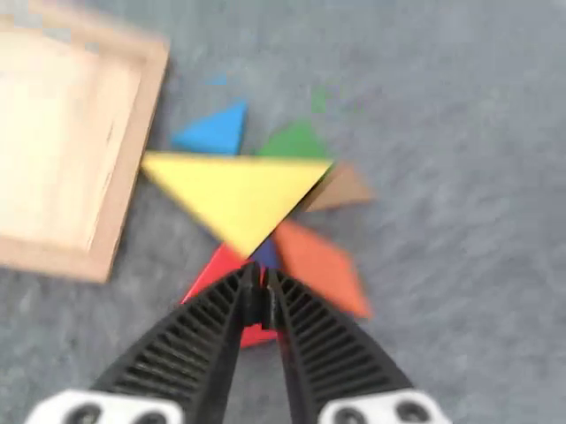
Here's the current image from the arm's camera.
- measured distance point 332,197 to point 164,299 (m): 0.105
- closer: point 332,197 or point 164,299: point 164,299
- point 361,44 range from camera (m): 0.282
